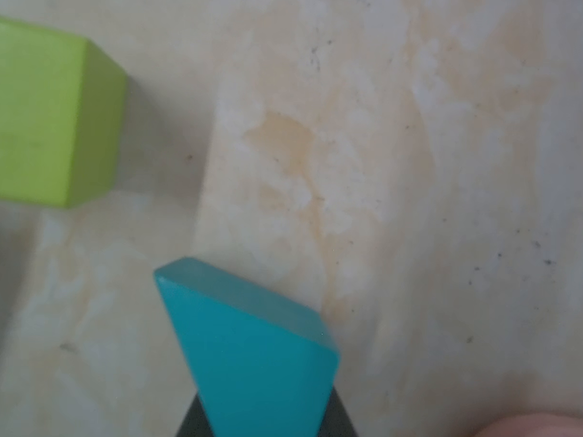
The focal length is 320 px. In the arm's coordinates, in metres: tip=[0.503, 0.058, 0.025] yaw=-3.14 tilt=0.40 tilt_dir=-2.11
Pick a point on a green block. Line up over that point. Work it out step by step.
Green block: pixel (1, 95)
Spot straight below the gripper: (263, 343)
Error right in the image ≈ -0.055 m
Error up in the image ≈ 0.068 m
Image right, in the arm's axes = (cos(yaw), sin(yaw)) = (cos(-3.14), sin(-3.14)) = (-1.000, -0.002)
Image up, in the arm's axes = (-sin(yaw), cos(yaw)) = (0.002, -1.000)
Move = error right × image right + error up × image up = -0.055 × (-1.000, -0.002) + 0.068 × (0.002, -1.000) = (0.055, -0.068) m
New position = tip + move = (0.503, 0.058) + (0.055, -0.068) = (0.558, -0.010) m
Distance to move = √(0.055² + (-0.068)²) = 0.087 m
Lined up to begin with (within 0.02 m)? 0.087 ≥ 0.02, so no
